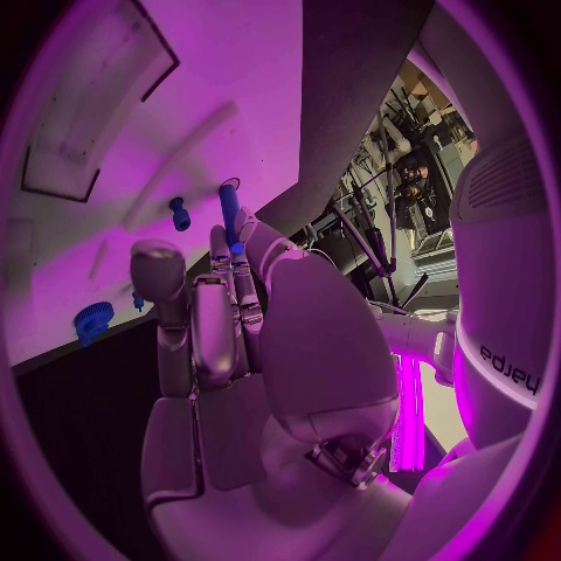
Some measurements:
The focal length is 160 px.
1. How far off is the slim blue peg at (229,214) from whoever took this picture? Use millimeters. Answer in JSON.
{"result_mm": 126}
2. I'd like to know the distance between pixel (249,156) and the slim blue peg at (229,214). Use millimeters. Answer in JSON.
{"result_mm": 46}
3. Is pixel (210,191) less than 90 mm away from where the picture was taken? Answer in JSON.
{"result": false}
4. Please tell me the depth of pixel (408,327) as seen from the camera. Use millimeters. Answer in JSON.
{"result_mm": 319}
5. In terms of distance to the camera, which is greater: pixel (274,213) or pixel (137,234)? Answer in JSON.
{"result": "pixel (274,213)"}
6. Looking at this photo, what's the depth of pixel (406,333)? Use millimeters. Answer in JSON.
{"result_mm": 318}
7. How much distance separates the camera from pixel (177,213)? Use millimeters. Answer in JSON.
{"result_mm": 100}
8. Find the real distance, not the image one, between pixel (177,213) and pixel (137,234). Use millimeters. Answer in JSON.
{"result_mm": 45}
